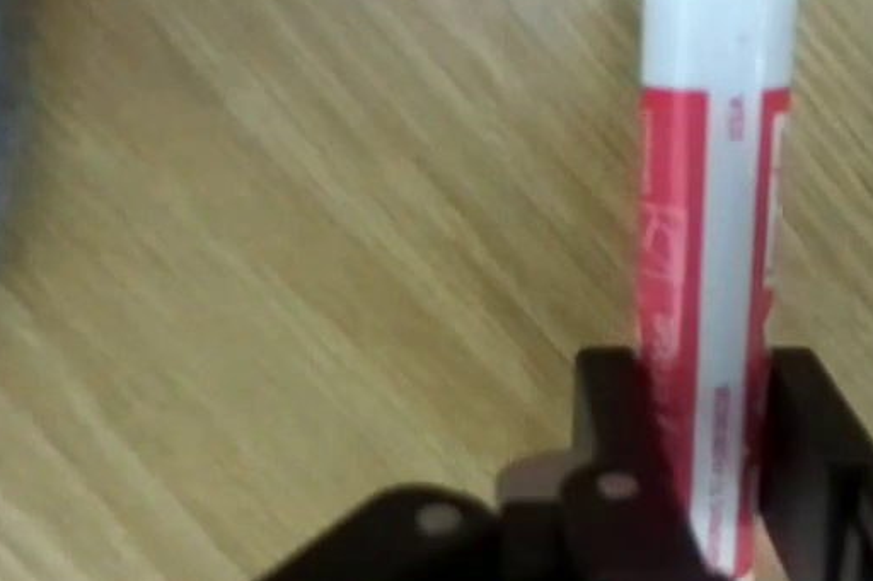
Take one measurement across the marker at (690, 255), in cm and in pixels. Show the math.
Real size ≈ 1.6 cm
Endpoints: (640, 251), (766, 261)
Size in pixels = √((766 − 640)² + (261 − 251)²) = 126 px
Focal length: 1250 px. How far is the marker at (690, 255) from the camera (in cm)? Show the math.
Distance from the camera = focal length × real size ÷ size in pixels = 1250 × 1.6 ÷ 126 = 15.9 cm
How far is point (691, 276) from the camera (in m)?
0.158
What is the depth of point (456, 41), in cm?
17.8
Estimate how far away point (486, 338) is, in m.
0.186
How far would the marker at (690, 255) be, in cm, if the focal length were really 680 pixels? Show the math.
Distance from the camera = focal length × real size ÷ size in pixels = 680 × 1.6 ÷ 126 = 8.6 cm
